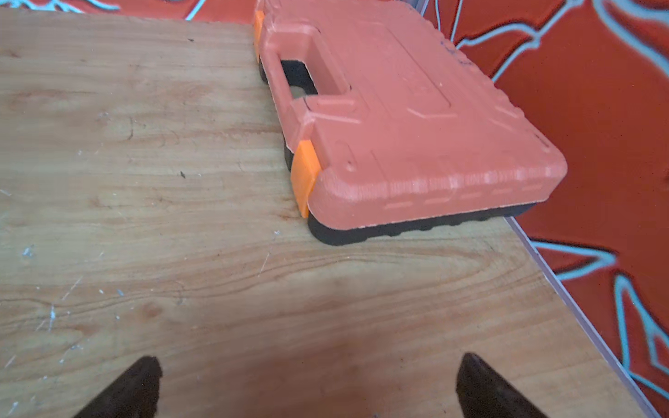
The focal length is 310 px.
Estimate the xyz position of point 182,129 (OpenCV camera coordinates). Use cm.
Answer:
(-12.8, -6.2, 24.5)

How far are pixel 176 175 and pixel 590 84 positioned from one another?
12.41 inches

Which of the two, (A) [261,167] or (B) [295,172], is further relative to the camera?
(A) [261,167]

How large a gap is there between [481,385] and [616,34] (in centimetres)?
26.3

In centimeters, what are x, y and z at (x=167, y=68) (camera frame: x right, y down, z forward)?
(-16.8, -13.2, 29.2)

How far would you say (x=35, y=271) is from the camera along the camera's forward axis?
0.156 m

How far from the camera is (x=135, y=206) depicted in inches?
7.61

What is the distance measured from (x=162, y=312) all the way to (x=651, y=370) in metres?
0.322

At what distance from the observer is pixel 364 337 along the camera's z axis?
7.06 inches

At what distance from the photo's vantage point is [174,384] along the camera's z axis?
14.2cm

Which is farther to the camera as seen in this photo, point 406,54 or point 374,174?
point 406,54

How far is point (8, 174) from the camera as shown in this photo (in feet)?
0.603

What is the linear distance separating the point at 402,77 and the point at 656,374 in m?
0.264

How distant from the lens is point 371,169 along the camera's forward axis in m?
0.184

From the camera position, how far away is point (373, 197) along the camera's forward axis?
0.178m

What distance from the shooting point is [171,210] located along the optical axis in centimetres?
19.8

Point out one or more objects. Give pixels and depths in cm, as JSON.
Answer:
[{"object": "orange tool case", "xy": [401, 117], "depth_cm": 22.2}]
